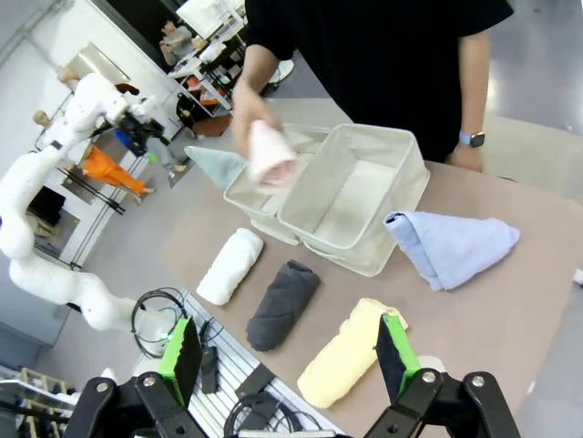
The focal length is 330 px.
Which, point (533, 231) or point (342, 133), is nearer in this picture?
point (533, 231)

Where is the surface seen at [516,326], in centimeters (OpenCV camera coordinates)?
(38.7, 16.3, 45.0)

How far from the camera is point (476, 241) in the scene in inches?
18.63

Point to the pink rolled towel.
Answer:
[271, 151]

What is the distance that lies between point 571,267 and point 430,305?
0.931 ft

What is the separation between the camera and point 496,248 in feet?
1.54

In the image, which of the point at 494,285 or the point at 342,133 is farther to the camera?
the point at 342,133

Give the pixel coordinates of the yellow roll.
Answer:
(350, 356)

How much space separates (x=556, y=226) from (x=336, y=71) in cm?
53.5

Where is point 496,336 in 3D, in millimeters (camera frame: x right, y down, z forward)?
(357, 182, 468)

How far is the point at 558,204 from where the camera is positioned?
47.0 cm

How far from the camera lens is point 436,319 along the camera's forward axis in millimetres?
563

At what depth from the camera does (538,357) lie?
0.40 meters

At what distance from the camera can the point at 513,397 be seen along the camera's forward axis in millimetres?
396

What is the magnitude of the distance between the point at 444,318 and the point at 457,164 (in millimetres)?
357

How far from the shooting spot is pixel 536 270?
462 mm

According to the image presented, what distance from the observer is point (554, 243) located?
0.45 meters

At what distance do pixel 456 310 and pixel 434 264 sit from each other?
0.13 meters

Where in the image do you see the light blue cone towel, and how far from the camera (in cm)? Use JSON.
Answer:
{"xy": [451, 245], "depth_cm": 48.0}
